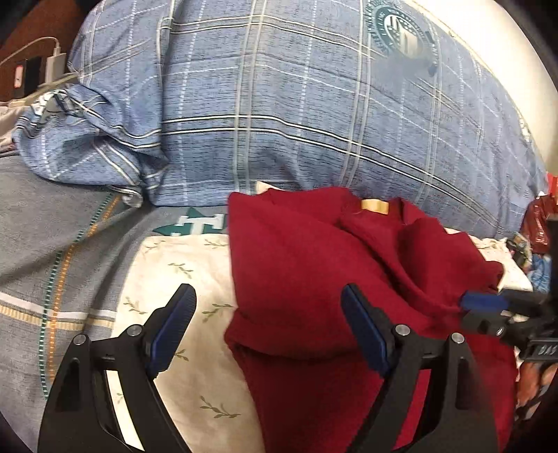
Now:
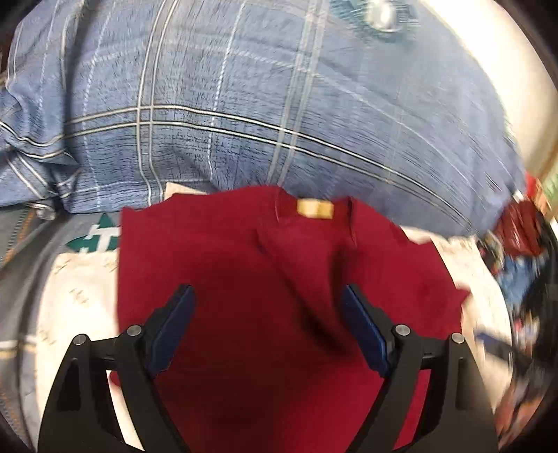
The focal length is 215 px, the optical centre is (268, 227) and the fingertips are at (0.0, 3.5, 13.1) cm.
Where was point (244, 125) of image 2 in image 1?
[323, 136]
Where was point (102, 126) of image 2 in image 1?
[199, 128]
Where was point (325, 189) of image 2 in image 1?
[382, 190]
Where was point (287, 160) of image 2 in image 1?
[354, 166]
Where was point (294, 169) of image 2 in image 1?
[359, 173]
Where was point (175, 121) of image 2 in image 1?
[273, 129]
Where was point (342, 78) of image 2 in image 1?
[389, 100]
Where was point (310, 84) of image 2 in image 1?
[367, 106]
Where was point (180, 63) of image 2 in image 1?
[271, 84]
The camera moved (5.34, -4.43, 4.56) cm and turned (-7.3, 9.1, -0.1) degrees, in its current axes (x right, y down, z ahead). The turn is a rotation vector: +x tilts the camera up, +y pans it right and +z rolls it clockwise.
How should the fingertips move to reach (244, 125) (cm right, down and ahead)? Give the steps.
Same point in image 1: (323, 136)
Lens distortion: too large to triangulate
Estimated depth ≈ 19.0 cm
Right of the camera ≈ -2.4 cm
Down from the camera ≈ -9.9 cm
Offset = (right, down, depth) - fingertips = (-2.4, -9.9, 19.0) - (0.0, 3.5, 13.1) = (-2.4, -13.4, 5.9) cm
Would closing now pinch that exact spot? no
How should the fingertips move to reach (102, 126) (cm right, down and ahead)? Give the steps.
Same point in image 1: (199, 128)
Lens distortion: too large to triangulate
Estimated depth ≈ 15.3 cm
Right of the camera ≈ -17.3 cm
Down from the camera ≈ -10.5 cm
Offset = (right, down, depth) - fingertips = (-17.3, -10.5, 15.3) - (0.0, 3.5, 13.1) = (-17.3, -14.0, 2.2) cm
Would closing now pinch that exact spot? no
